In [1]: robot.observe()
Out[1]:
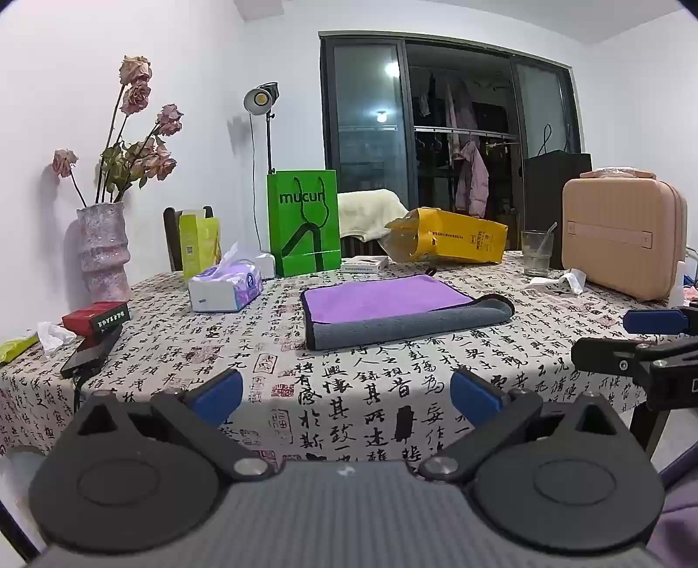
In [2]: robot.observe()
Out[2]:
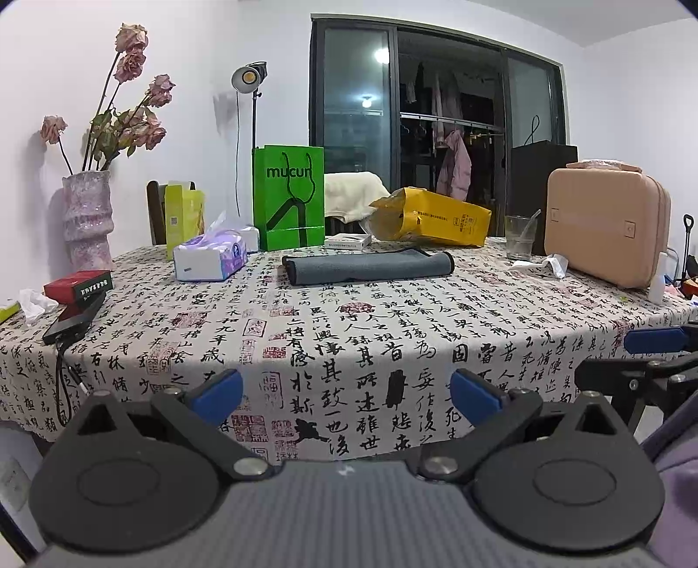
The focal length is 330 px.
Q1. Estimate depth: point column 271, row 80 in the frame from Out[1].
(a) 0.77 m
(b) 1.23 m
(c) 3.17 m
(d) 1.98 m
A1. (d)

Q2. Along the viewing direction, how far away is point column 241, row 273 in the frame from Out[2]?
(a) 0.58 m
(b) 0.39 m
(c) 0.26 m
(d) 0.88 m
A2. (a)

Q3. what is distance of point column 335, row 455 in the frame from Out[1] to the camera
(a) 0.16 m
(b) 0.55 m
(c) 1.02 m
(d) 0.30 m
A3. (d)

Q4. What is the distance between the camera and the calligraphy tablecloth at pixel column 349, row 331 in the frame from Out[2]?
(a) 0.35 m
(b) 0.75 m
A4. (a)

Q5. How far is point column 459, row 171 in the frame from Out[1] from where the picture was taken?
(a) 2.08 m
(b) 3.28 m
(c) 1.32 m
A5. (b)

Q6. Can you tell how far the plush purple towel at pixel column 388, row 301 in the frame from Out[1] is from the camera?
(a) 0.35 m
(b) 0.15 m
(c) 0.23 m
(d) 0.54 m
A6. (d)

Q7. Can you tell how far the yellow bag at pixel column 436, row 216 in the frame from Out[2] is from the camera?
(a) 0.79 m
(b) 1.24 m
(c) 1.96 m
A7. (a)

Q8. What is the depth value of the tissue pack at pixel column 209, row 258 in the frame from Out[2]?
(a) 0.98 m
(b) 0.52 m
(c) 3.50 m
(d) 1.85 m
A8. (b)

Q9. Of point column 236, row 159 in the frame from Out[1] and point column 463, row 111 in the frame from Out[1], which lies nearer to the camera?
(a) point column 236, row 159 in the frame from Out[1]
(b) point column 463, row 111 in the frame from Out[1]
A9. (a)

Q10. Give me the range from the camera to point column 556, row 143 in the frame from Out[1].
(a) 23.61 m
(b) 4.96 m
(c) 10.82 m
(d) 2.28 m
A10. (d)

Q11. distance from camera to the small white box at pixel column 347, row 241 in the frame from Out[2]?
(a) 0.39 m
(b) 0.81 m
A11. (b)

